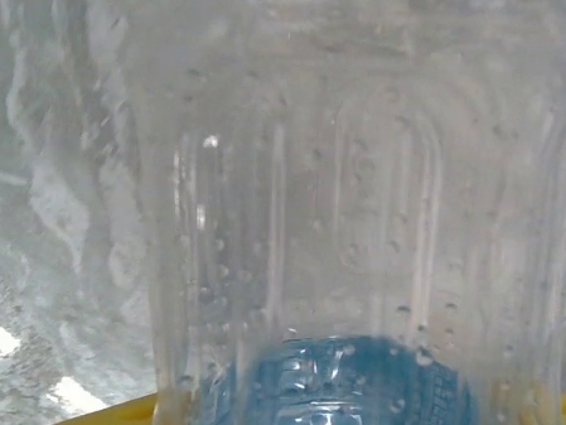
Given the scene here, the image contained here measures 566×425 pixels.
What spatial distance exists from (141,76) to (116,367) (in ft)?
0.301

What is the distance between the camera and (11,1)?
14.6 centimetres

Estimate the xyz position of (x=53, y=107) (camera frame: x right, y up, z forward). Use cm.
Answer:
(-6.6, 3.0, 15.1)

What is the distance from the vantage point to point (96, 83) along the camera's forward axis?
153mm

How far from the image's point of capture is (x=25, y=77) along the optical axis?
14.9 cm

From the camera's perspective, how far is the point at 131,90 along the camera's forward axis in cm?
15.6

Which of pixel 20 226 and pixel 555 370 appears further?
pixel 555 370

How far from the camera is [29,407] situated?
0.516 feet

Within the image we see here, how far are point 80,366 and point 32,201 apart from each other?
53 mm

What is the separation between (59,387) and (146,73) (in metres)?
0.101

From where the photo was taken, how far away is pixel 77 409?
0.160m

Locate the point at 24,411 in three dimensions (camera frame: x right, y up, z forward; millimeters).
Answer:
(-79, -61, 157)

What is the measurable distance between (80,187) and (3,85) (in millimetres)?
34

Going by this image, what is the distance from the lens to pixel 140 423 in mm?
77

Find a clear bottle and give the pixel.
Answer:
(353, 241)

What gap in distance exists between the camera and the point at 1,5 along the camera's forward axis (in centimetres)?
14.6

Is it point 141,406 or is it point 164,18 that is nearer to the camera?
point 141,406
